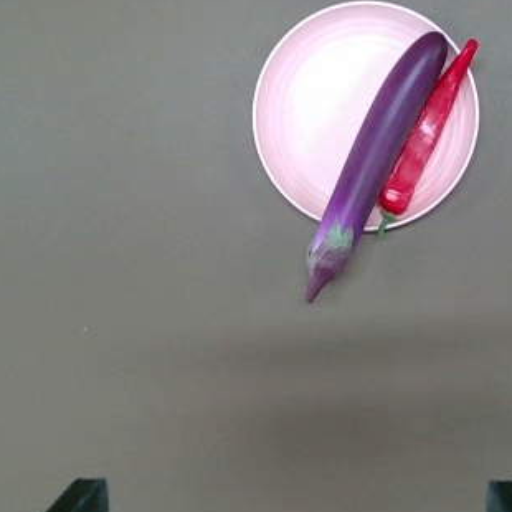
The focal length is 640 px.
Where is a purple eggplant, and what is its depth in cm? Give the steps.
Position in the image: (398, 101)
Endpoints: (305, 294), (434, 32)
Size in pixels = sqrt((434 - 305)**2 + (294 - 32)**2) = 292 px
Real size ~ 24.9 cm
Distance from the camera = focal length * real size / size in pixels = 640 * 24.9 / 292 = 54.6 cm
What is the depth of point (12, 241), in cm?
61.0
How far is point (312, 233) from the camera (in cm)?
59.3
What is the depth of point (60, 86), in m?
0.59
